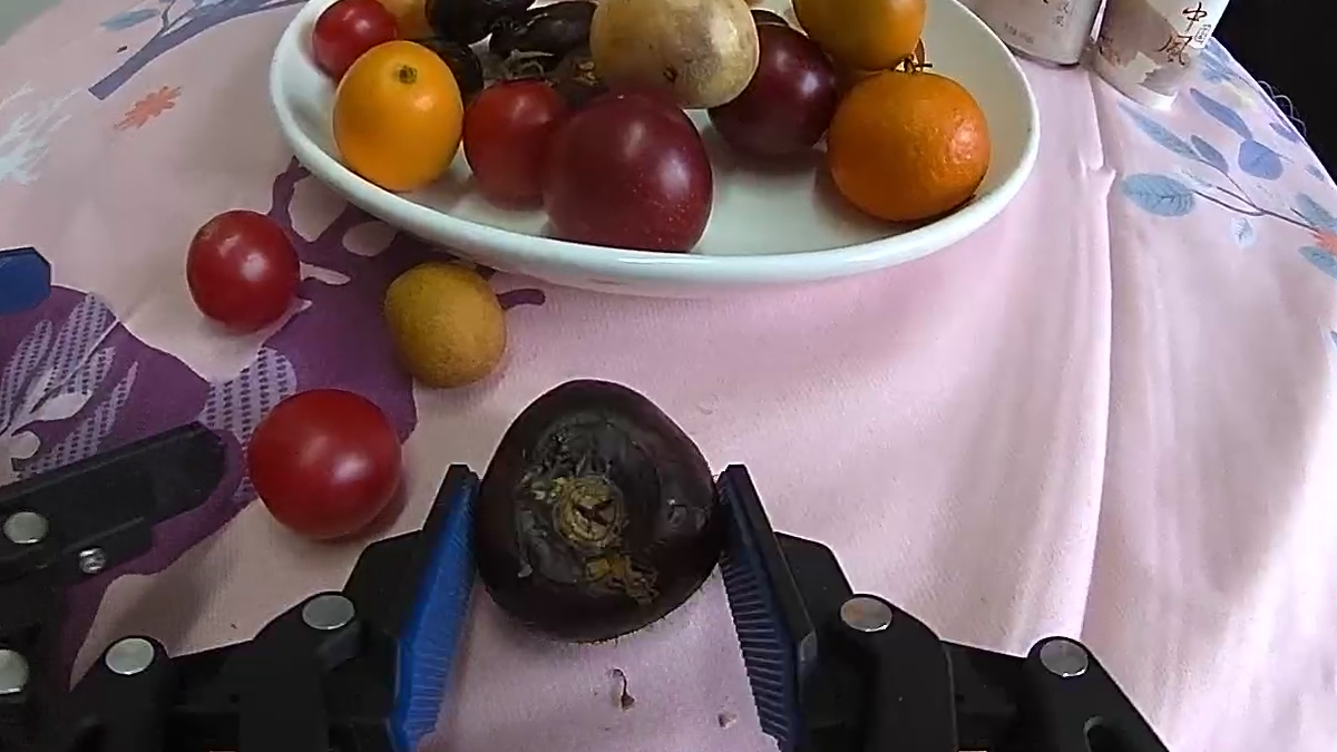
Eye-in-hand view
The wider of the dark fruit at (598, 528) and the small yellow fruit at (443, 318) in real life is the dark fruit.
Left/right direction to push the small yellow fruit at (443, 318) to the white plate at (778, 227): right.
Shifting the orange at (394, 116) onto where the small yellow fruit at (443, 318) is means going, along the camera's axes, 1 inch right, 2 inches down and 0 inches back.
from the camera's view, the orange at (394, 116) is, relative to the dark fruit at (598, 528), on the left.
For the small yellow fruit at (443, 318) versus the dark fruit at (598, 528) in the camera frame, the vertical direction is up.
Sliding the white plate at (778, 227) over to the dark fruit at (598, 528) would move it in the image in this vertical direction: down.
the dark fruit at (598, 528) is the destination; in depth from the camera, the white plate at (778, 227) goes closer
